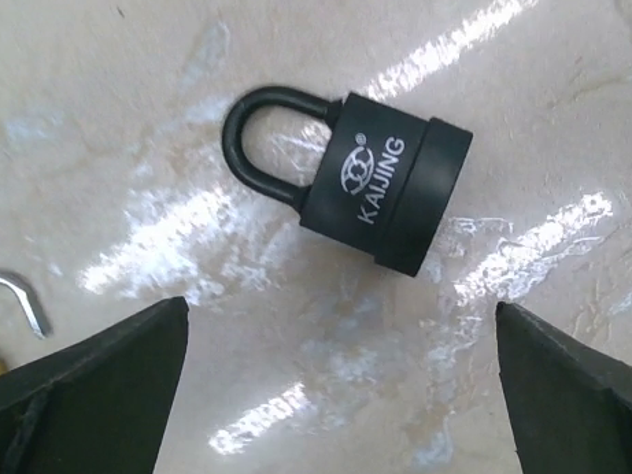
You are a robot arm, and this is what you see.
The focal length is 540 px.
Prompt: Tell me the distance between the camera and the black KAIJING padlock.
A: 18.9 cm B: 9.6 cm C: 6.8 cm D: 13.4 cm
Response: A: 18.9 cm

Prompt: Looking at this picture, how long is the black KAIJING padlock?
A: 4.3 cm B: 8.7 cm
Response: B: 8.7 cm

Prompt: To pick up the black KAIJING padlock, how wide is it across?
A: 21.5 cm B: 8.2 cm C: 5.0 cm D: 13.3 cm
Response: C: 5.0 cm

